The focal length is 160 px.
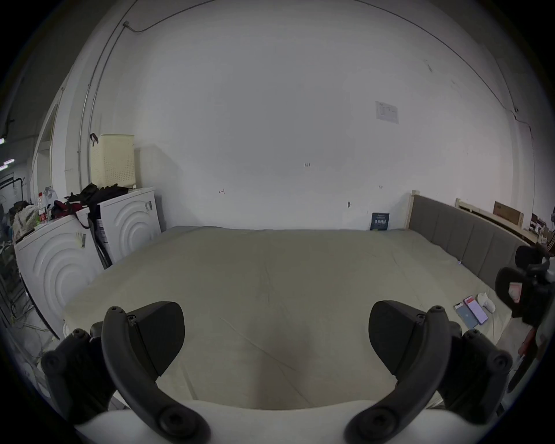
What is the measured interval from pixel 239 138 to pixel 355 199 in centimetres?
98.8

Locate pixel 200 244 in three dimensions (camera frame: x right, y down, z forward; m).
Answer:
(-0.459, 0.127, 0.899)

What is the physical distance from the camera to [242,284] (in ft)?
1.941

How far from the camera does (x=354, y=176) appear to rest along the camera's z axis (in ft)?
3.685

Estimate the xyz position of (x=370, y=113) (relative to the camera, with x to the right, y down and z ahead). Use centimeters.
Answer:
(71.8, -84.3, 95.6)

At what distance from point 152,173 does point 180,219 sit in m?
0.517

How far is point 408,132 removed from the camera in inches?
37.86

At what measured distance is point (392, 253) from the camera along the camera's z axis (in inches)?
30.26

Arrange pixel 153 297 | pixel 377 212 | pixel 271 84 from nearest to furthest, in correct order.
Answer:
pixel 153 297 < pixel 271 84 < pixel 377 212

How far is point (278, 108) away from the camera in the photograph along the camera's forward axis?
0.993 meters

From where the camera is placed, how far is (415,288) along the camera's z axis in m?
0.488

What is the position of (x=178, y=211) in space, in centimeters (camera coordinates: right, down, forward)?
(-87.1, -9.6, 127.0)

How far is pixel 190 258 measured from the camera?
0.747 m

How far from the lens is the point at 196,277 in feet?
1.992

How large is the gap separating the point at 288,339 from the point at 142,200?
51.20 inches

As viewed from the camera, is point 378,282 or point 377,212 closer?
point 378,282

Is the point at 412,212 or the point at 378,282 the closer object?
the point at 378,282

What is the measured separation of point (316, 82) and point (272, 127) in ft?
1.670

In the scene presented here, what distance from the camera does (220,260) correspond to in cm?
75.0

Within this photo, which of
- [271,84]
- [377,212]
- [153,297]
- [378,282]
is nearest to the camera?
[153,297]

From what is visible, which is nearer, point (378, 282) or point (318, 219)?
point (378, 282)

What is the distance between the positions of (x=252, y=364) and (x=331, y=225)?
1113mm

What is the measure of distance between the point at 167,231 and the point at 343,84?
175.2 cm
